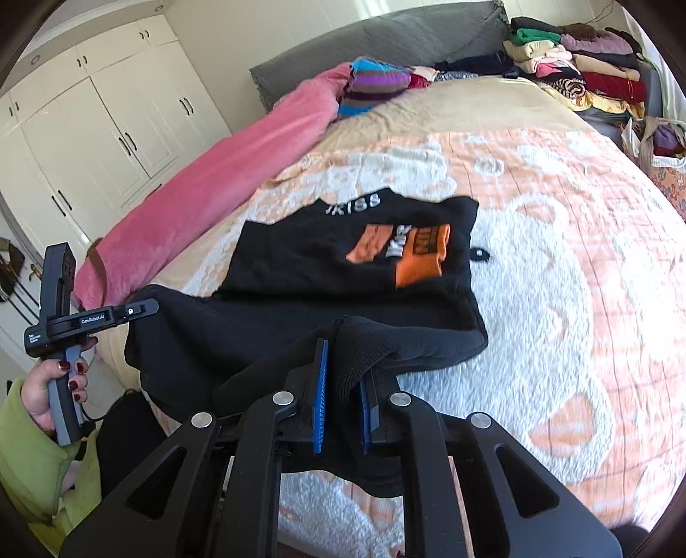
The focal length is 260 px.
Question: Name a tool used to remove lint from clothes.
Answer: A lint roller

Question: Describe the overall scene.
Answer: A bedroom is seen from above a bed covered with a peach and white patterned blanket, where a black garment is being handled by black grippers. A person in a green sleeve holds one gripper at the left. Stacks of folded clothes sit near the grey headboard, and white cupboards line the wall.

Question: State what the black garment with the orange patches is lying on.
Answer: A bed with a patterned blanket

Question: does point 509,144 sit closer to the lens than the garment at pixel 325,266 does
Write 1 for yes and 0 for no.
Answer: 0

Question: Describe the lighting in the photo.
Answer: Bright and fairly even

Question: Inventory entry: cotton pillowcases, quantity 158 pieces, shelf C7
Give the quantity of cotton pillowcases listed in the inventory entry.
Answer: 158 pieces

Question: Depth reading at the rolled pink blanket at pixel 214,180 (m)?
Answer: 0.673 m

